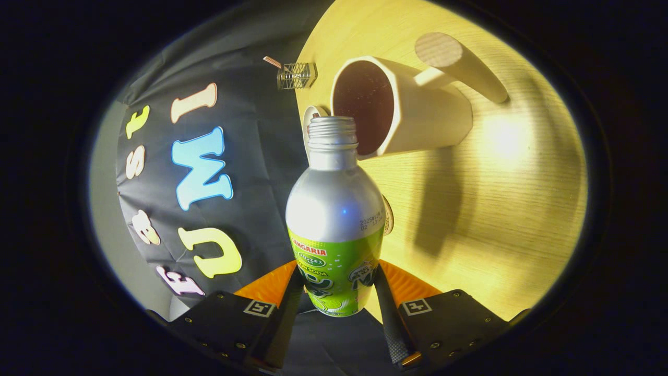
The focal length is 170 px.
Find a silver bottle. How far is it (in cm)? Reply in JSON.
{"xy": [335, 212], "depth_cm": 8.2}
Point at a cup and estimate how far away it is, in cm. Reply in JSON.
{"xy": [411, 114], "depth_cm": 8.4}
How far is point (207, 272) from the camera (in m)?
0.58
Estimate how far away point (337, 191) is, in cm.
8.4
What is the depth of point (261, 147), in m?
0.66
